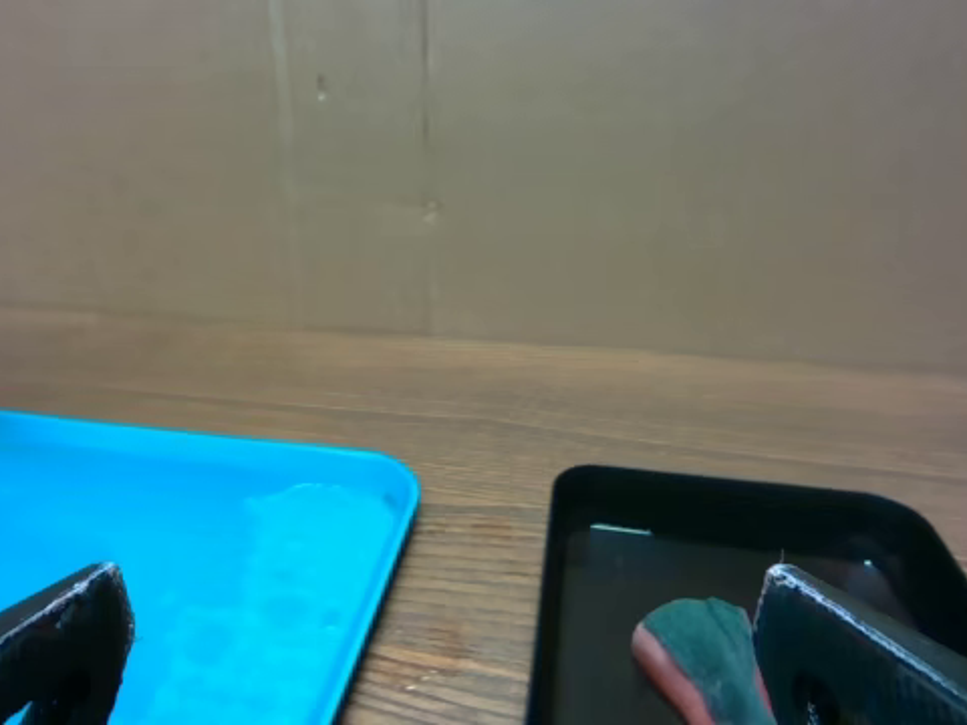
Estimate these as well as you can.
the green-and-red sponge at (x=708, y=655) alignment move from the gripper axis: right by 11.0 cm, then down by 15.2 cm
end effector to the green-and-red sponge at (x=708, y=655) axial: 12.3 cm
